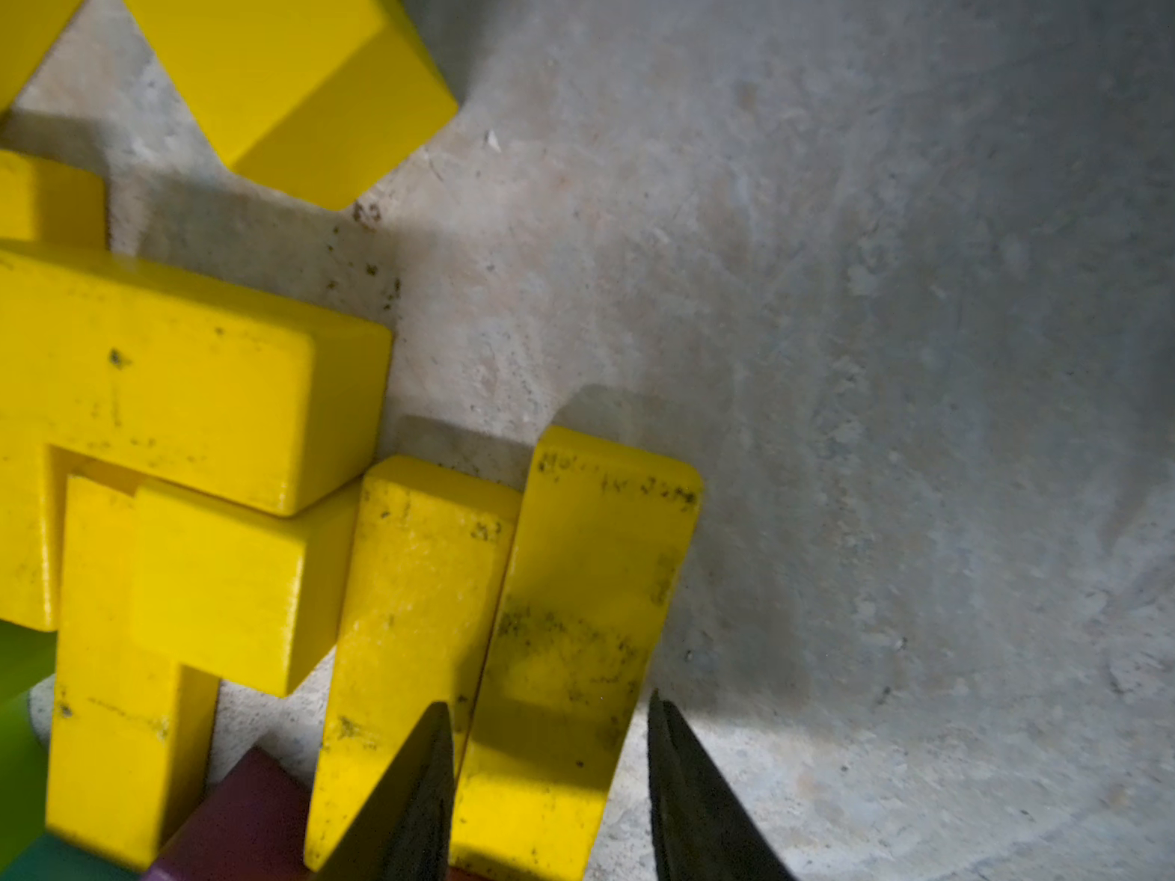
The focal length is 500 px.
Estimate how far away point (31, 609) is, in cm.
11.0
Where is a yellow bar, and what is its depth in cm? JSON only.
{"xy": [215, 384], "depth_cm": 8.2}
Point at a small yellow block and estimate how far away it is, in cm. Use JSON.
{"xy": [239, 584], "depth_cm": 8.7}
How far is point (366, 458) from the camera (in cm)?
10.3
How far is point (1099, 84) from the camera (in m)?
0.08
